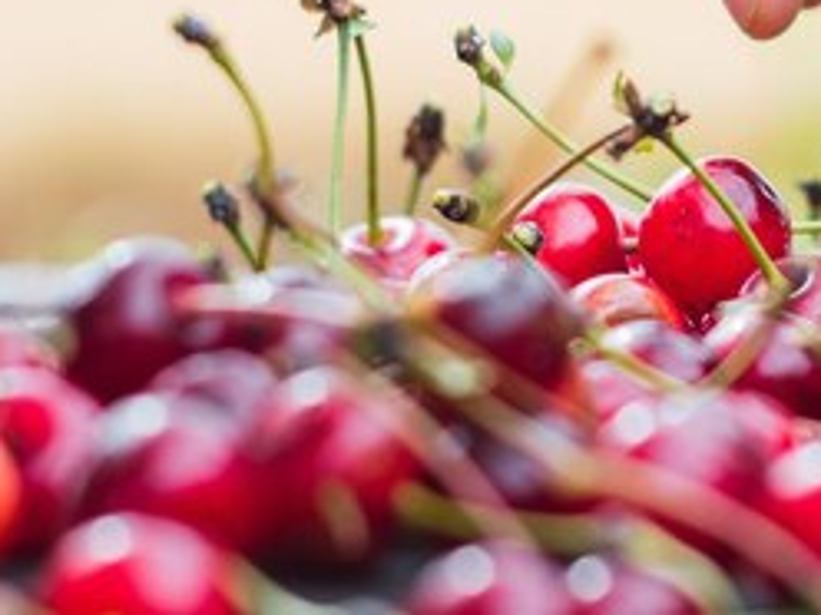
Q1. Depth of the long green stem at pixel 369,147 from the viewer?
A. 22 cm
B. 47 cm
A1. B

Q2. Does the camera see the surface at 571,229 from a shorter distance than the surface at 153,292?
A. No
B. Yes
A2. A

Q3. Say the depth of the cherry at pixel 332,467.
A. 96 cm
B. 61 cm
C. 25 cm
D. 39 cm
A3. D

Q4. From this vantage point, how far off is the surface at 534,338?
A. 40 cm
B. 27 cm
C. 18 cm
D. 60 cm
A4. A

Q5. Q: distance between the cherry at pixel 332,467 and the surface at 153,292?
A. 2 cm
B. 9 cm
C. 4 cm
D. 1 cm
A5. C

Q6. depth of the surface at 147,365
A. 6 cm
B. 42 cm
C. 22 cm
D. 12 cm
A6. B

